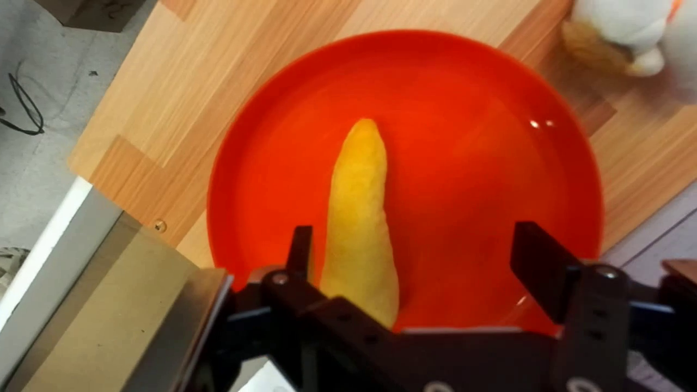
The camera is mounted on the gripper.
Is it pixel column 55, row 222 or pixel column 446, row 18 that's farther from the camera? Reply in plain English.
Measured from the camera, the farther of pixel column 55, row 222 and pixel column 446, row 18 is pixel column 55, row 222.

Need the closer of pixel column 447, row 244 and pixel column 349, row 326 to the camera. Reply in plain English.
Of the two, pixel column 447, row 244 and pixel column 349, row 326, the one nearest the camera is pixel column 349, row 326.

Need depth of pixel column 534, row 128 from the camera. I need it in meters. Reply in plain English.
Pixel column 534, row 128 is at a depth of 0.179 m.

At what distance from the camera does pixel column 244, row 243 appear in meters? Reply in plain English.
Pixel column 244, row 243 lies at roughly 0.215 m from the camera.

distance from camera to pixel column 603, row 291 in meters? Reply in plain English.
Pixel column 603, row 291 sits 0.101 m from the camera.

